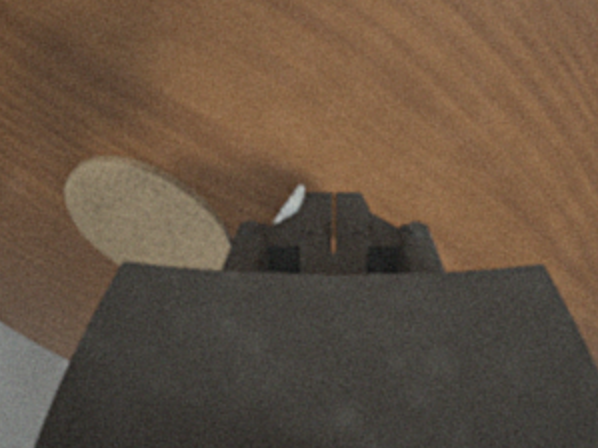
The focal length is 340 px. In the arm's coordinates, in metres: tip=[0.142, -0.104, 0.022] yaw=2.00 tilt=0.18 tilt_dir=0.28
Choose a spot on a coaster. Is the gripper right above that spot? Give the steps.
Coaster: pixel (145, 215)
Where the gripper would land: (336, 157)
Offset right in the picture ≈ -0.090 m
Offset up in the picture ≈ -0.034 m
Picture right, in the arm's axes = (cos(yaw), sin(yaw)) = (cos(2.00), sin(2.00)) = (-0.416, 0.909)
Picture up, in the arm's axes = (-sin(yaw), cos(yaw)) = (-0.909, -0.416)
Move = offset right * picture right + offset up * picture up = -0.090 * (-0.416, 0.909) + (-0.034) * (-0.909, -0.416) = (0.068, -0.068) m
Target = tip + move = (0.142, -0.104) + (0.068, -0.068) = (0.210, -0.172) m
Distance to move = sqrt(0.068^2 + (-0.068)^2) = 0.096 m
Lined up (within 0.02 m)? 0.096 >= 0.02, so no
